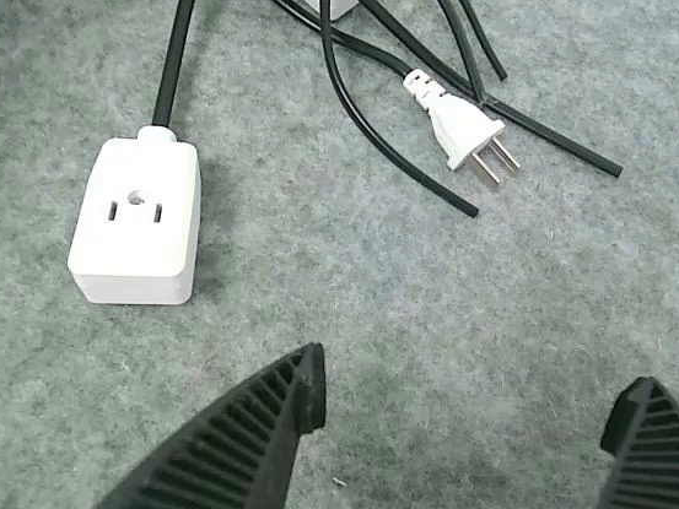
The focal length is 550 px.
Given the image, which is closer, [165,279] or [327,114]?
[165,279]

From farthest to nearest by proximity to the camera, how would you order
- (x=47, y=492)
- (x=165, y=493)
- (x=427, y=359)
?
(x=427, y=359) > (x=47, y=492) > (x=165, y=493)

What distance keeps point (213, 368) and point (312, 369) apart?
0.059 meters

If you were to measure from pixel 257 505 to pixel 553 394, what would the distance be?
4.76 inches

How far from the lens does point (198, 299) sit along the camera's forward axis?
17.3 cm

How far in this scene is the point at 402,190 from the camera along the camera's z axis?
197mm

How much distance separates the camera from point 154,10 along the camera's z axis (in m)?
0.217

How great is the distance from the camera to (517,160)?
0.691 ft

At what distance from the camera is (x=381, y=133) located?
207 mm

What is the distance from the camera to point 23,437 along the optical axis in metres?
0.153

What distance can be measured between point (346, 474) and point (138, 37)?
170 millimetres

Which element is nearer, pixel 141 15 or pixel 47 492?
pixel 47 492

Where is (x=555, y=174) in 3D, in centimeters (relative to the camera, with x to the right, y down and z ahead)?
(8.3, -3.1, 21.0)

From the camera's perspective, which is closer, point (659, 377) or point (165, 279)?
point (165, 279)

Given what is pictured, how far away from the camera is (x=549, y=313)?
0.607 ft

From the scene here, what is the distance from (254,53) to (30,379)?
13.6cm

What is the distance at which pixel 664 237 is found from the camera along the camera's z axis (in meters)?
0.204

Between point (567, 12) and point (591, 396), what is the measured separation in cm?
17.6

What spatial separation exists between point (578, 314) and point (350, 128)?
0.105m

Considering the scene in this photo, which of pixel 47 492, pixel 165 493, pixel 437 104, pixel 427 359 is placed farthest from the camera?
pixel 437 104

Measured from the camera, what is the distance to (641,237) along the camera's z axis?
20.3cm

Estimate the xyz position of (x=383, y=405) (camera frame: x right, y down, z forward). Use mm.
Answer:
(13, 46, 166)

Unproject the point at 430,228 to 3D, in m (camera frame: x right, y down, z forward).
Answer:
(0.032, -0.009, 0.192)
